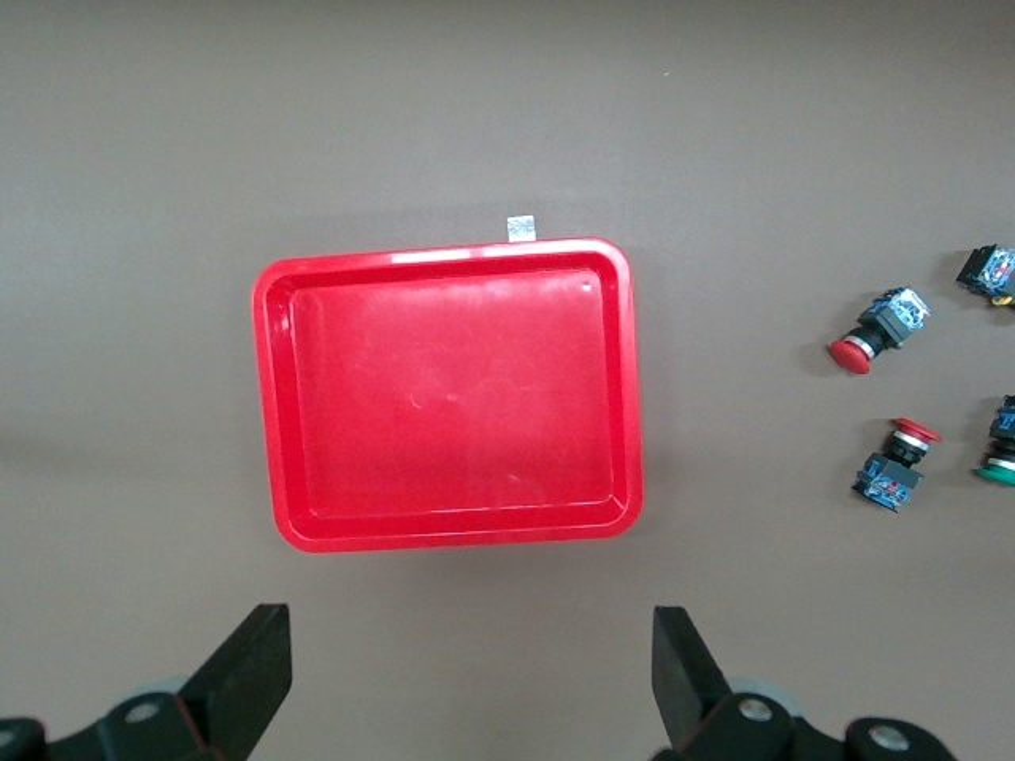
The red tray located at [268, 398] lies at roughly 54.4 cm from the camera.
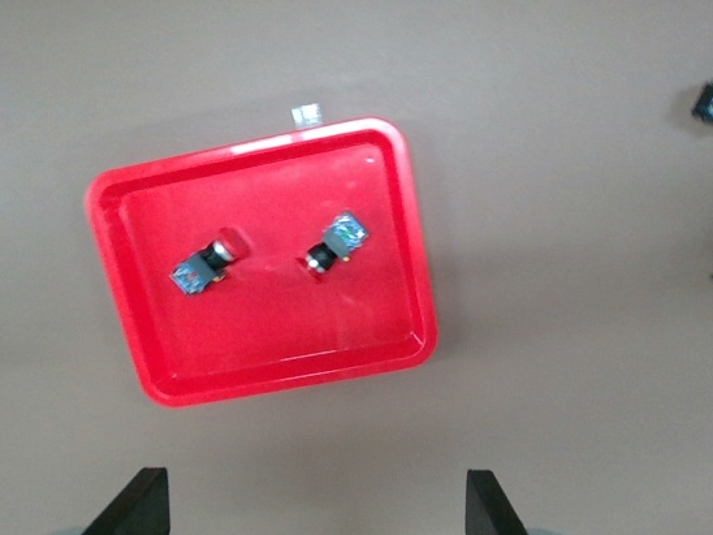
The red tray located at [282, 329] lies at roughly 57.3 cm from the camera.
